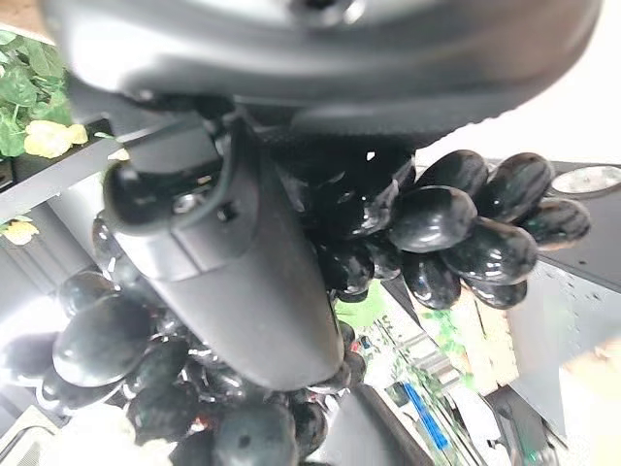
pixel x=408, y=283 camera depth (m):
0.12
depth of pixel x=211, y=289 (m):
0.06
real distance pixel x=594, y=291 to pixel x=476, y=175 (m):
0.58
pixel x=594, y=291 depth value (m):
0.49
pixel x=312, y=377 depth value (m):
0.09
range to pixel x=544, y=237 (m):
0.11
direct distance pixel x=211, y=289–pixel x=460, y=263 (m):
0.08
depth reading for pixel x=460, y=263 (m):
0.10
